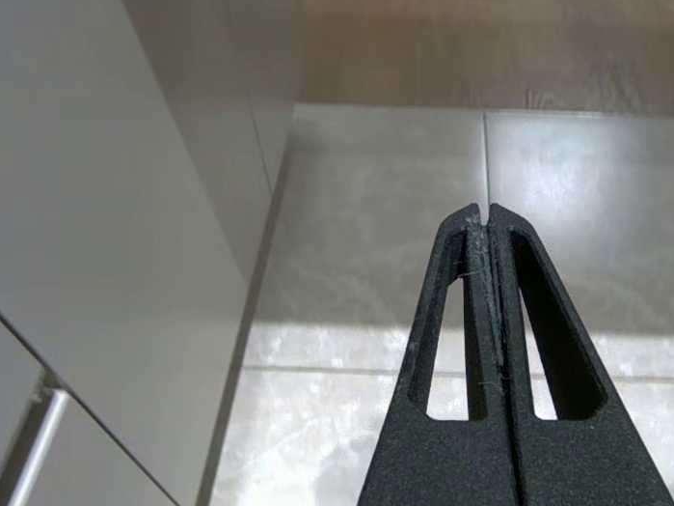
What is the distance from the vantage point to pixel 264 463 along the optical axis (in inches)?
34.00

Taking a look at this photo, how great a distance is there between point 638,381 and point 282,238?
0.626 m

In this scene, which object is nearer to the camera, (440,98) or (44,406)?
(44,406)

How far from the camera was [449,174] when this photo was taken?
1185mm

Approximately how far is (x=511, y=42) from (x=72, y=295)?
1.292m

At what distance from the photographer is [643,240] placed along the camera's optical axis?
1044 mm

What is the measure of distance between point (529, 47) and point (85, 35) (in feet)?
4.027

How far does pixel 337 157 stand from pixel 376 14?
56.4 cm

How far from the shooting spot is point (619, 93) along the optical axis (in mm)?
1324

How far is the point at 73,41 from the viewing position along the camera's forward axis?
45.2 cm

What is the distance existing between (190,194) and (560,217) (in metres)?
0.690

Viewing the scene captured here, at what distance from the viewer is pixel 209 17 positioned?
70.9cm

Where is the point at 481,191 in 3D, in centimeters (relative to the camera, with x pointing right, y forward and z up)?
(26.8, 114.2, 11.3)

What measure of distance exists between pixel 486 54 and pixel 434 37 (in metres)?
0.143

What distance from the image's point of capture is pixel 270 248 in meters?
1.105

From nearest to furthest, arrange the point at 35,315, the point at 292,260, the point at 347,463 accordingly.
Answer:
the point at 35,315 → the point at 347,463 → the point at 292,260

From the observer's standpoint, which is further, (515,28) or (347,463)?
(515,28)

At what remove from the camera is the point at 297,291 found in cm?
104.1

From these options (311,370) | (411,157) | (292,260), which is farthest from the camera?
(411,157)

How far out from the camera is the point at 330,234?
43.90 inches

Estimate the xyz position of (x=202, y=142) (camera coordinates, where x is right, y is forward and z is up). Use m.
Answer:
(-0.142, 0.710, 0.119)

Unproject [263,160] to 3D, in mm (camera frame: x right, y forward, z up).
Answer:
(-106, 969, 137)

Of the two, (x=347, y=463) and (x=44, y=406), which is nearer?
(x=44, y=406)
